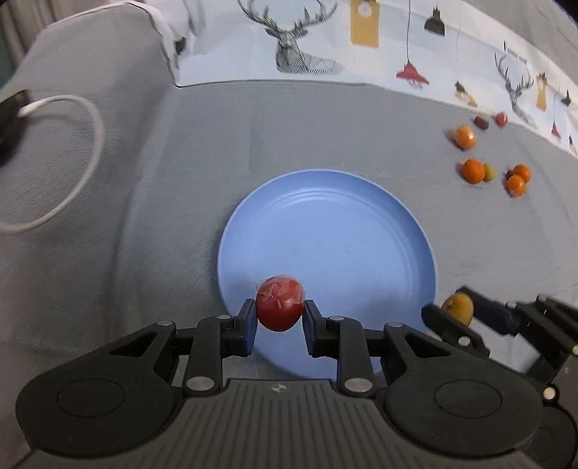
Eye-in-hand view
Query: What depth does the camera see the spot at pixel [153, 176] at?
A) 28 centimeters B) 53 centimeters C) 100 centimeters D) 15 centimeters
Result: A
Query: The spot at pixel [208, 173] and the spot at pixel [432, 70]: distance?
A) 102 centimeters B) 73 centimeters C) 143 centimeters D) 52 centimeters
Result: D
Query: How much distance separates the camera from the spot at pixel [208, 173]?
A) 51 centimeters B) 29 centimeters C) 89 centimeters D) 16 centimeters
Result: B
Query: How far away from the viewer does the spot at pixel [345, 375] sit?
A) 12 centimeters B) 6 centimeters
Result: B
